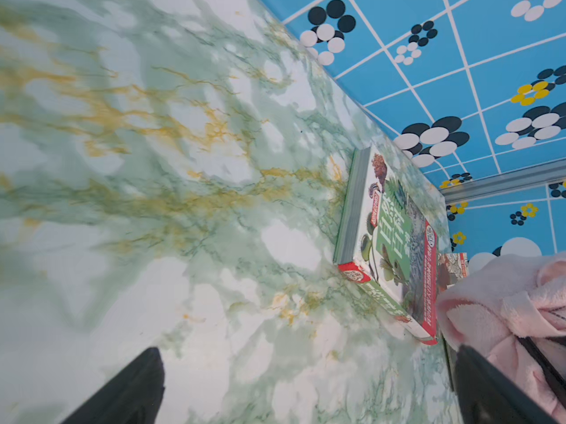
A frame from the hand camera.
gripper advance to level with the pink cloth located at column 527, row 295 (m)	0.165
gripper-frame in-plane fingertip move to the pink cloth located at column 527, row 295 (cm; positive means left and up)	(-22.8, -13.6)
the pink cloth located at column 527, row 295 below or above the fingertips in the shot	above
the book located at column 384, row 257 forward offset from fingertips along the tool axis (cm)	24.3
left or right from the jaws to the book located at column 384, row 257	right
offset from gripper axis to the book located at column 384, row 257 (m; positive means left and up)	(-0.104, -0.150)
